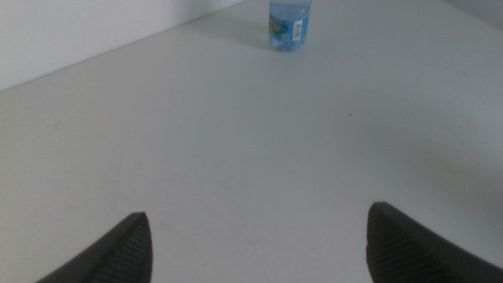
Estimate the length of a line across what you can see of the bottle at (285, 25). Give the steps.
True size ≈ 6.2 cm
Edges: (269, 25), (307, 25)
Size in the image = 307 − 269 = 38 px
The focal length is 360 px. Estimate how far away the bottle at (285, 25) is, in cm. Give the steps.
Distance from the camera = focal length × true size ÷ size in the image = 360 × 6.2 ÷ 38 = 58.7 cm
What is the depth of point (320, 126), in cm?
49.8
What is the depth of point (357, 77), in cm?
56.2
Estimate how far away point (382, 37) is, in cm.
62.8
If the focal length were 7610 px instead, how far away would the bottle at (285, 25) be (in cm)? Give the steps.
Distance from the camera = focal length × true size ÷ size in the image = 7610 × 6.2 ÷ 38 = 1241.6 cm
